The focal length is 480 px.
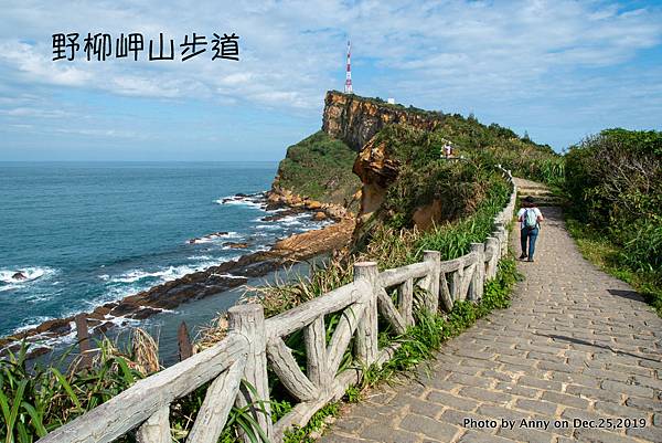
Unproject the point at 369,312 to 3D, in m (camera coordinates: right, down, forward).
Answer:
(0.36, 0.85, 4.52)

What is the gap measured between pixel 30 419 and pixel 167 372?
36.2 inches

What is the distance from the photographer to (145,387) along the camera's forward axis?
238cm

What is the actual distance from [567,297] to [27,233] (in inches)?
1932

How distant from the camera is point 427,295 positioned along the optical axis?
5754 mm

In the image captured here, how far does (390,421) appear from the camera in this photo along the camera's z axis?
396 cm

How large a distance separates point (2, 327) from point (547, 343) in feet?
72.8

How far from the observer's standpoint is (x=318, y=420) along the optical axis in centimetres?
386

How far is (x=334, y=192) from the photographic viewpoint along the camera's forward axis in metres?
62.6

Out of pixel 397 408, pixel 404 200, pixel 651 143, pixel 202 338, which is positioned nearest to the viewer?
pixel 397 408

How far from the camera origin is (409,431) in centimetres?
379

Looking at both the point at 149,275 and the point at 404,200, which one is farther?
the point at 149,275

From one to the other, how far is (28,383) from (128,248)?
124ft

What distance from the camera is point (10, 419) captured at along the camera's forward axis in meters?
2.38

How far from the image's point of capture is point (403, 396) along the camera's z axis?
443 centimetres

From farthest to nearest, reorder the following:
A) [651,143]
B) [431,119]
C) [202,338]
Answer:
1. [431,119]
2. [651,143]
3. [202,338]

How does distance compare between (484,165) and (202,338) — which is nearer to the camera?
(202,338)

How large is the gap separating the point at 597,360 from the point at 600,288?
4511mm

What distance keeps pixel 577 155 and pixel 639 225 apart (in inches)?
286

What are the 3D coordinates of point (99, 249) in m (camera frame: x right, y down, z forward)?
(-17.87, 2.13, 37.41)

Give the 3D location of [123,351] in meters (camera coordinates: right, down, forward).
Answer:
(-1.84, 1.15, 4.29)

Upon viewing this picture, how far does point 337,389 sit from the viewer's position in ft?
13.6

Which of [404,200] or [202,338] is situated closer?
[202,338]
